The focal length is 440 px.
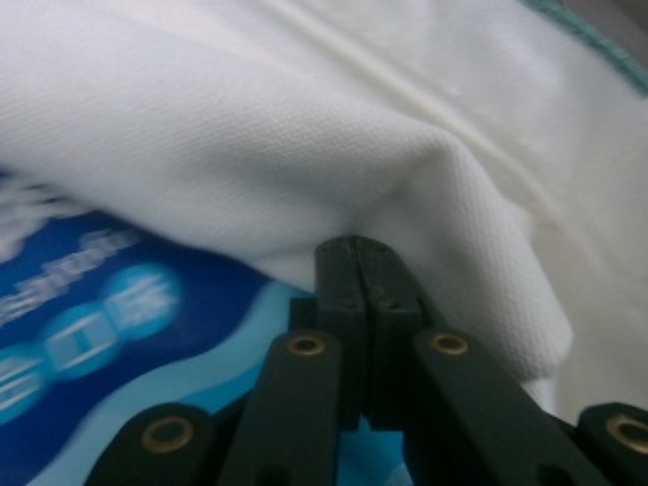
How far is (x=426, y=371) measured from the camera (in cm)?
6.5

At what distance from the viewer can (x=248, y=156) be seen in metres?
0.09

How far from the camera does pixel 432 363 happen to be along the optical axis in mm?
66

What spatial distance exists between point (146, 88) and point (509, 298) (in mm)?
81

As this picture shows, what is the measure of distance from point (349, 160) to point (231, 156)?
0.02m

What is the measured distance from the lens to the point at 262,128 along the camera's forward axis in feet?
0.28

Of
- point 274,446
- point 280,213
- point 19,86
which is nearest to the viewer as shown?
point 274,446

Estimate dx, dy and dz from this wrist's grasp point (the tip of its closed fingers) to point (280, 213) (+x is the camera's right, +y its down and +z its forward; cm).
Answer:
(-1.5, -1.5, -1.5)

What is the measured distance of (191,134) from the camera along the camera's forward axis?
0.276ft

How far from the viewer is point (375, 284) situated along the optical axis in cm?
8.2

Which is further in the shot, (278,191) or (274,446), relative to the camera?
(278,191)

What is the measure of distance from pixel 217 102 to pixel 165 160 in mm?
16

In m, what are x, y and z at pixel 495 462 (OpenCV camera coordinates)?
(0.019, 0.025, 0.050)

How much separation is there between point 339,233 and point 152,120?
0.05 meters

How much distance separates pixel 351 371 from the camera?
7.9 cm

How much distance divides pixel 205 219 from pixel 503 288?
0.205 feet

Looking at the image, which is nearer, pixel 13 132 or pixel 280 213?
pixel 13 132

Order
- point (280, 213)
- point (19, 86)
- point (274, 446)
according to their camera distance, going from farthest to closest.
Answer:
point (280, 213), point (19, 86), point (274, 446)

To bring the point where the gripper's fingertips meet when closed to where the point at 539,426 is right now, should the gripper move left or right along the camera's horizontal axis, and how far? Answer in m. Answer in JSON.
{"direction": "right", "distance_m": 0.023}

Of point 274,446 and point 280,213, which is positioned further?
point 280,213

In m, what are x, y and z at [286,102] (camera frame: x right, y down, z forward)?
(-0.007, -0.028, 0.086)

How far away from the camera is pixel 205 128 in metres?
0.08

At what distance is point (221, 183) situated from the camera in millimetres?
90

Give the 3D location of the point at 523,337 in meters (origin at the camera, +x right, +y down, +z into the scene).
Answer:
(0.039, 0.018, 0.087)

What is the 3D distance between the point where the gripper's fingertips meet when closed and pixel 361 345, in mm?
37

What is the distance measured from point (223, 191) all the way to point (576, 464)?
74 mm

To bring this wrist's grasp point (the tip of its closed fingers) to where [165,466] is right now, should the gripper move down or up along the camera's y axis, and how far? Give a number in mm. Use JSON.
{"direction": "down", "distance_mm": 19}
